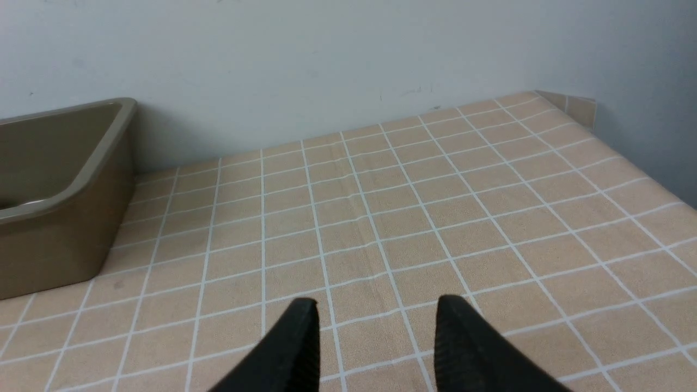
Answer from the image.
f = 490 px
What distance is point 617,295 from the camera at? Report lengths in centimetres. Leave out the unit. 32.8
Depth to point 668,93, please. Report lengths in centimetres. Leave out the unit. 67.3
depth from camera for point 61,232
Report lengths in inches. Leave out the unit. 14.8
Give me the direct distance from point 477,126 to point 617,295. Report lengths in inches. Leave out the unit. 11.2
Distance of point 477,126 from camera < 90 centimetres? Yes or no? yes
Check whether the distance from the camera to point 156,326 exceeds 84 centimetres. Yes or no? no
